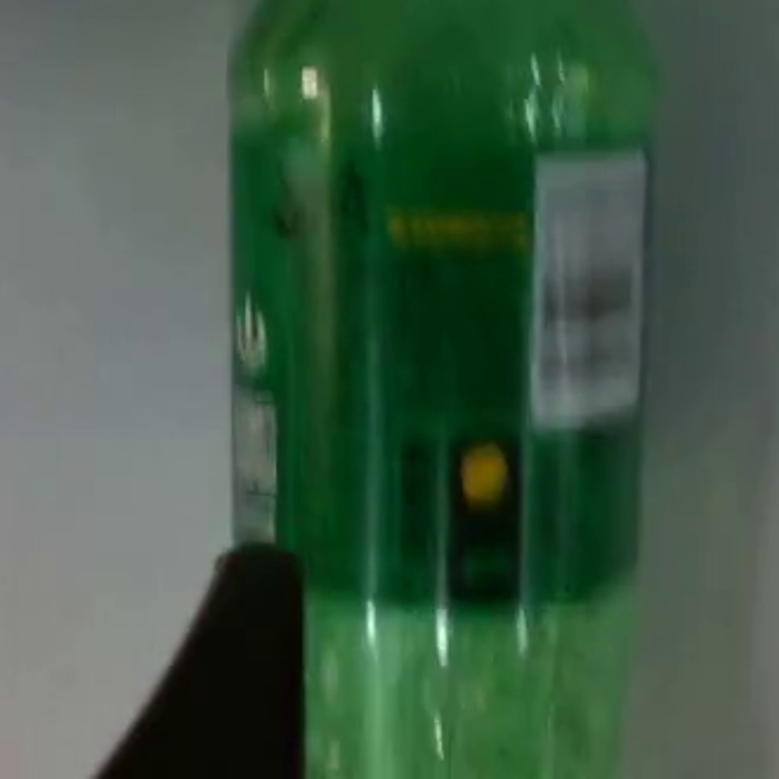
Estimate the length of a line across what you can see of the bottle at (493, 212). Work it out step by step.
True size ~ 5.9 cm
Edges: (232, 212), (645, 212)
Size in the image = 645 - 232 = 413 px
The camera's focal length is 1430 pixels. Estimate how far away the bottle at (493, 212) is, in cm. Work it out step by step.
Distance = focal length * true size / size in the image = 1430 * 5.9 / 413 = 20.4 cm
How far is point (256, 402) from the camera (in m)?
0.210
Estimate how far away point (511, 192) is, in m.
0.188
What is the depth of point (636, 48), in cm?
20.4
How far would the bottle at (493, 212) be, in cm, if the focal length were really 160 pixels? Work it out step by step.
Distance = focal length * true size / size in the image = 160 * 5.9 / 413 = 2.3 cm
